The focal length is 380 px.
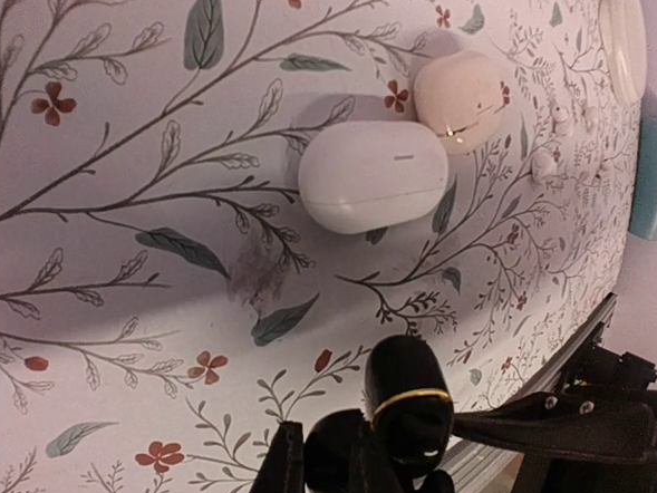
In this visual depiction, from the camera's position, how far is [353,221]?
12.9 centimetres

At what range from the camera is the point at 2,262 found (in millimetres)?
82

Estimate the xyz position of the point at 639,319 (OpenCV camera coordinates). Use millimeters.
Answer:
(640, 151, 593)

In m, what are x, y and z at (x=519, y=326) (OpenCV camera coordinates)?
(0.164, 0.069, 0.294)

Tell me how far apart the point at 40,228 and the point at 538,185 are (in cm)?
29.3

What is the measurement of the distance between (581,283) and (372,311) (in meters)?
0.370

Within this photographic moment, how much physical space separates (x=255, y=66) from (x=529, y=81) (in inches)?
7.71

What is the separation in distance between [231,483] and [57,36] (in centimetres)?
19.0

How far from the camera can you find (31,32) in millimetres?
71

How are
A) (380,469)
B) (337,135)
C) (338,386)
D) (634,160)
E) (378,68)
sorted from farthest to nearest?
(634,160) > (338,386) > (378,68) > (337,135) > (380,469)

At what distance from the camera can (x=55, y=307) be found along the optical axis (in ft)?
0.310

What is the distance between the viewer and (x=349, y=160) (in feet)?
0.388

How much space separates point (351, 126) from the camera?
0.401 feet

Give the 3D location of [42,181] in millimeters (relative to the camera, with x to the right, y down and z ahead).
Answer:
(-80, -18, 85)

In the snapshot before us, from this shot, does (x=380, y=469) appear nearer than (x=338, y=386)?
Yes

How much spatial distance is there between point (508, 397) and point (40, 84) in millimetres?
416

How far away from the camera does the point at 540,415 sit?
138 mm

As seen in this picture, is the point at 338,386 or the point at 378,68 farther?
the point at 338,386

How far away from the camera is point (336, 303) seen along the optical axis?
0.161m

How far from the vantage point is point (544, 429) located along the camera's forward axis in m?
0.101

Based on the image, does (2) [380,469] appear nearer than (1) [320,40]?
Yes

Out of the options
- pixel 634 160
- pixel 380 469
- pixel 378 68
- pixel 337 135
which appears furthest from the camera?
pixel 634 160

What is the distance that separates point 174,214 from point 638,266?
796 mm
